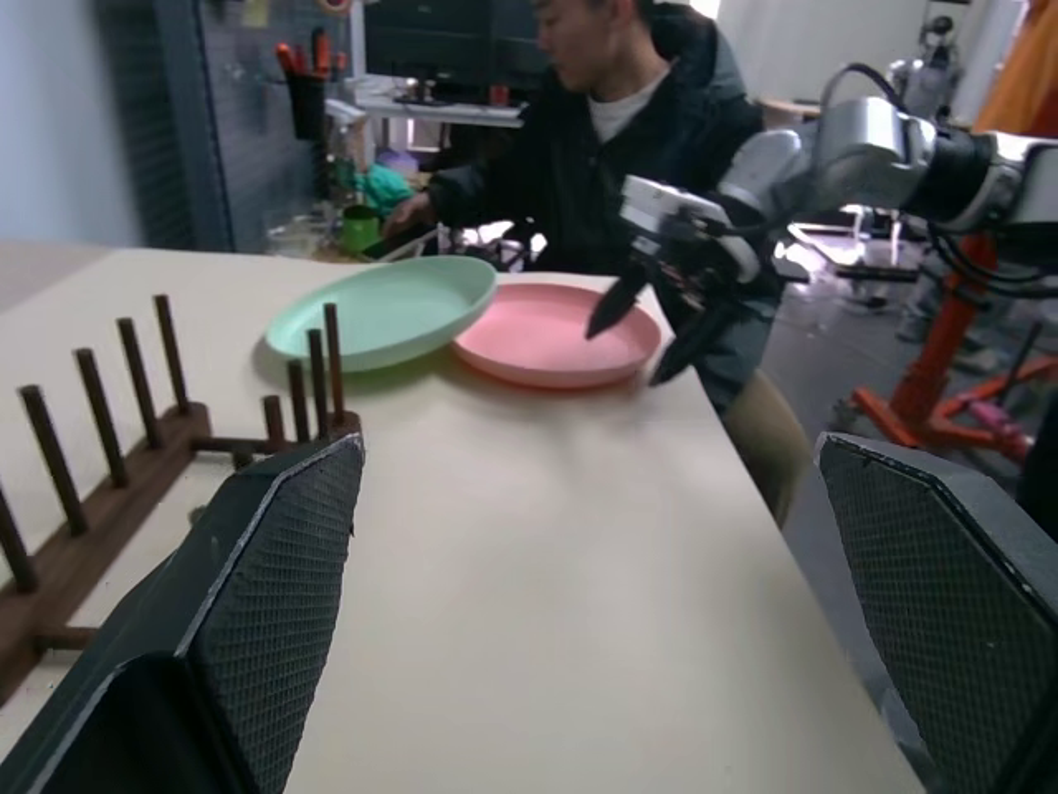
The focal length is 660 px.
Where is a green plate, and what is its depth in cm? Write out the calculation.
Position in the image: (402, 310)
Edges: (272, 348), (494, 284)
Size in pixels = √((494 - 272)² + (348 - 284)²) = 231 px
Physical size ≈ 18.8 cm
Depth = focal length · physical size / size in pixels = 660 · 18.8 / 231 = 53.7 cm
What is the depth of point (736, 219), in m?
0.452
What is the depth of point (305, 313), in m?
0.567
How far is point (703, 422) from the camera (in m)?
0.473
